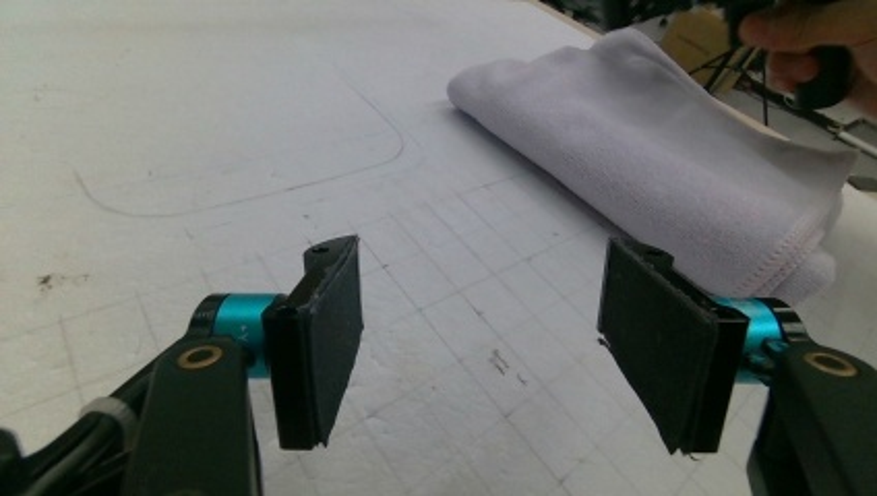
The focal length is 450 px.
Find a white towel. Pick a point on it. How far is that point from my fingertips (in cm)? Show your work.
Where the fingertips would meet: pixel (477, 277), depth: about 11.4 cm
White towel: pixel (714, 191), depth: about 20.1 cm
Ahead = object depth - fingertip depth = 20.1 - 11.4 = 8.7 cm
Right of the fingertips: about 11.5 cm
Down from the fingertips: about -3.3 cm
Total distance = sqrt(ahead^2 + right^2 + down^2) = sqrt(8.7^2 + 11.5^2 + (-3.3)^2) = 14.8 cm
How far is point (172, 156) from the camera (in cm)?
19.1
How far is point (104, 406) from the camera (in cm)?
6.4
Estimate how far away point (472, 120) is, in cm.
27.9
